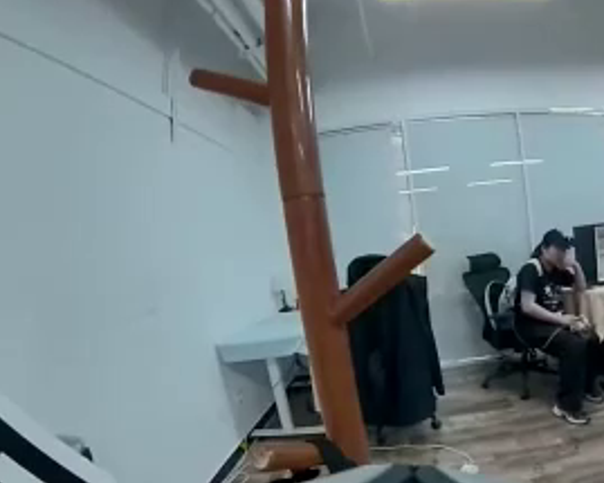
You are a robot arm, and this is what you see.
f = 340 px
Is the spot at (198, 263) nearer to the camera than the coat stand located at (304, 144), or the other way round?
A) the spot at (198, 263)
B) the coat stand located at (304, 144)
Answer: B)
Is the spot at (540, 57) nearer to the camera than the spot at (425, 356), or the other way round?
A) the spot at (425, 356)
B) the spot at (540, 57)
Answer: A)
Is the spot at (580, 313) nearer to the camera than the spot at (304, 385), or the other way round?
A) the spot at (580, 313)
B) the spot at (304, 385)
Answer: A)
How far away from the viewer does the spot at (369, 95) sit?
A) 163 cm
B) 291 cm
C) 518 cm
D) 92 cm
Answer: B)
